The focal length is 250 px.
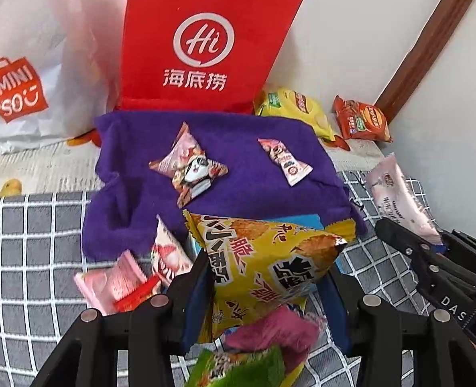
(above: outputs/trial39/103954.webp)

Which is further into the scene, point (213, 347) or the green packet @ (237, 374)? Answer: point (213, 347)
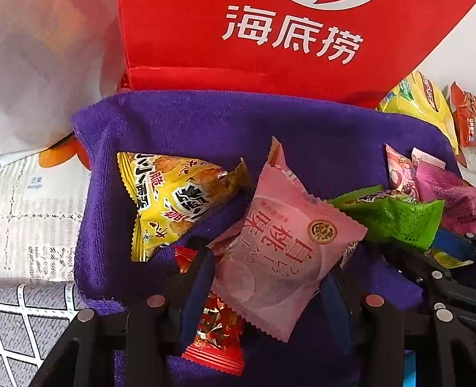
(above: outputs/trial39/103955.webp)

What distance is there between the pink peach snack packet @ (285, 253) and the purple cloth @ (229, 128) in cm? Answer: 10.7
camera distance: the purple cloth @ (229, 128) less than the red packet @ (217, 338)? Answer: no
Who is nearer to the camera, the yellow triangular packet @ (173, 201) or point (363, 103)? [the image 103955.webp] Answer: yellow triangular packet @ (173, 201)
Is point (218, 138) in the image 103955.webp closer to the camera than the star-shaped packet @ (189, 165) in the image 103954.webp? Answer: yes
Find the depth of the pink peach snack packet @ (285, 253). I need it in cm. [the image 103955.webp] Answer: 10.4
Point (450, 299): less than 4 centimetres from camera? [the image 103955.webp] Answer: no
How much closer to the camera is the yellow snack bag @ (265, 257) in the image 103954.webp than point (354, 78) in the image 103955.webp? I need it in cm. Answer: 7.9
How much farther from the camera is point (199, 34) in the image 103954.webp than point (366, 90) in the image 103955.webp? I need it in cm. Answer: 10.3
